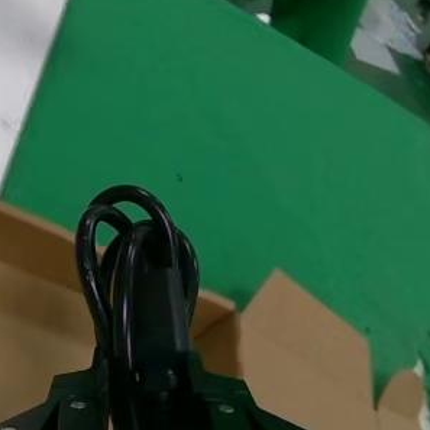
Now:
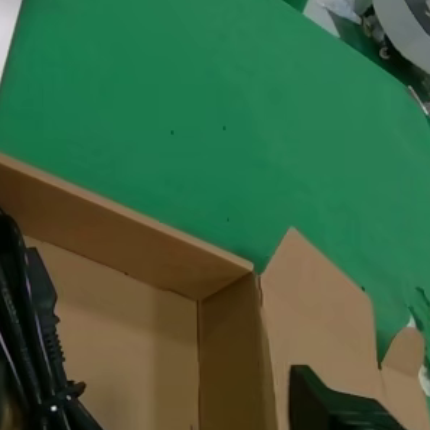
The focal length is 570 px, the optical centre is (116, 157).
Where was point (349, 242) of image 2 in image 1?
[356, 285]
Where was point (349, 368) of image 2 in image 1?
[339, 407]
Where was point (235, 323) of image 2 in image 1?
[217, 356]
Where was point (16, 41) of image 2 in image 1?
[36, 95]
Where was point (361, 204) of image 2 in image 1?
[373, 249]
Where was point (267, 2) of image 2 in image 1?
[289, 51]
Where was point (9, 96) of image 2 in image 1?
[26, 144]
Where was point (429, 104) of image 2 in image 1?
out of view
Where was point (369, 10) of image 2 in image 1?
out of view
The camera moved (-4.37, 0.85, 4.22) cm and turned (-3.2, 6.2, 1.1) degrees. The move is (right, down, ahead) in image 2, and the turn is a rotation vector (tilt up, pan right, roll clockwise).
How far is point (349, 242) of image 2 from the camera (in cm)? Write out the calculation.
Same point in image 1: (356, 285)
Lens distortion: small
Corrected for the turn = (356, 285) rotated by (3.2, -6.2, -1.1) degrees = (286, 244)
Parallax in x = 286 − 349 = -63 px
Pixels from centre = 286 − 116 = 170 px
Depth = (focal length × move right − pixels from centre × move ahead) / parallax = (570 × (-4.37) − 170 × 4.22) / (-63) = (-2490.9 − 717.4) / (-63) = -3208.3 / (-63) = 50.9 cm
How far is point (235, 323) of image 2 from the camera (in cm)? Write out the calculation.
Same point in image 1: (217, 356)
Lens distortion: small
Corrected for the turn = (217, 356) rotated by (3.2, -6.2, -1.1) degrees = (156, 317)
Parallax in x = 156 − 235 = -79 px
Pixels from centre = 156 − 116 = 40 px
Depth = (focal length × move right − pixels from centre × move ahead) / parallax = (570 × (-4.37) − 40 × 4.22) / (-79) = (-2490.9 − 168.8) / (-79) = -2659.7 / (-79) = 33.7 cm
